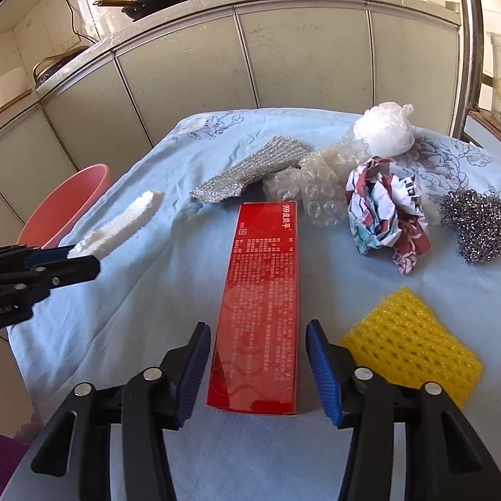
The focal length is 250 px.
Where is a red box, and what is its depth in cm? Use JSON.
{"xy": [253, 376], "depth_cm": 10.1}
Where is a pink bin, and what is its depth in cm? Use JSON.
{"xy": [68, 202], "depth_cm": 38.0}
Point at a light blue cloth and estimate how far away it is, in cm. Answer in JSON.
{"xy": [100, 331], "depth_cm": 15.7}
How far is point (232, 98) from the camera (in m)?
0.65
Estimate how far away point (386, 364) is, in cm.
10.1
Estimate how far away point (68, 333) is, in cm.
16.0
